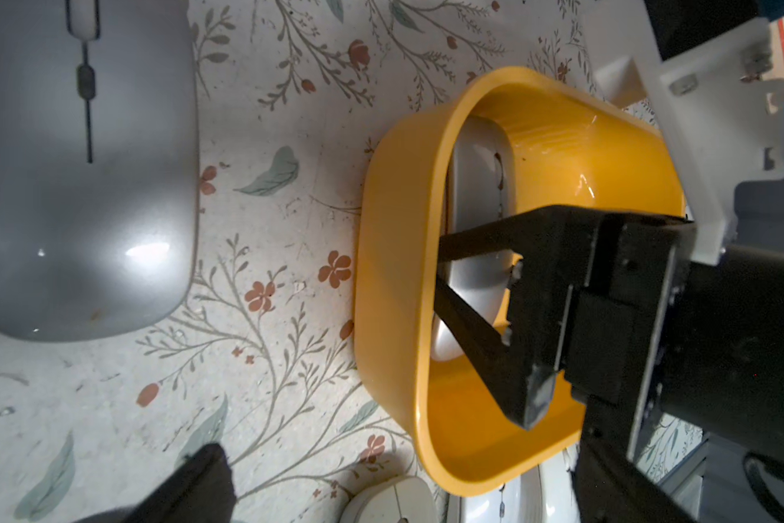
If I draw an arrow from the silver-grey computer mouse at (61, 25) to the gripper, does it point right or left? right
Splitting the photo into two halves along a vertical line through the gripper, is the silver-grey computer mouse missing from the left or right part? right
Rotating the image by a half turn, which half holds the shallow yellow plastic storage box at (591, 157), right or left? left
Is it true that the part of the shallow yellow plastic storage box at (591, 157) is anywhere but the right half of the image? no
